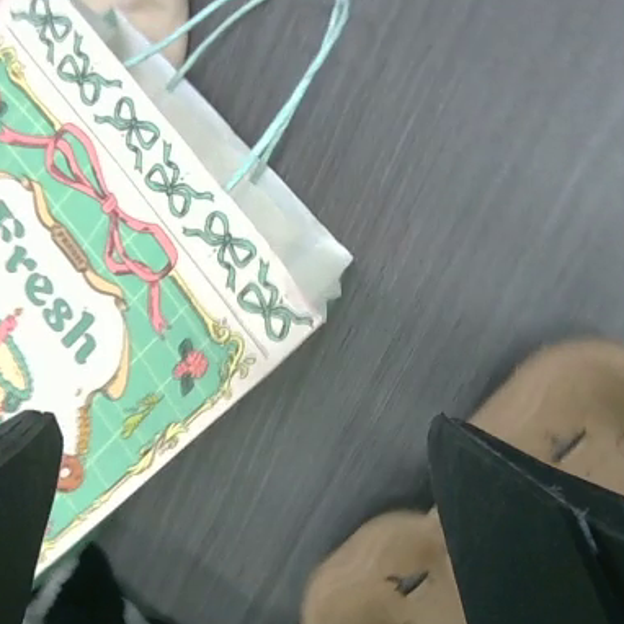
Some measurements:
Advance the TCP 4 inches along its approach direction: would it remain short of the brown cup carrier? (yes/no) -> no
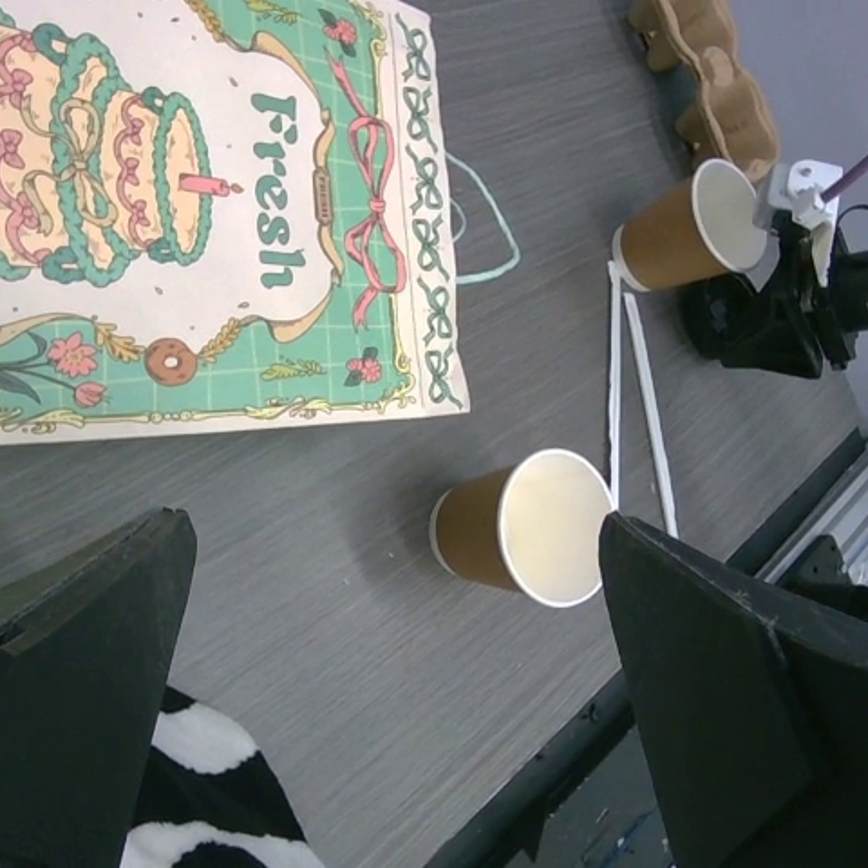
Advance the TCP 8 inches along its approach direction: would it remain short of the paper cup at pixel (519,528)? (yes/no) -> no
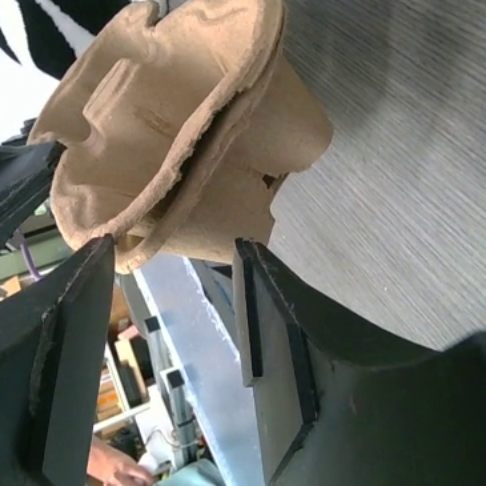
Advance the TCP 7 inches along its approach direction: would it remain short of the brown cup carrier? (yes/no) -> no
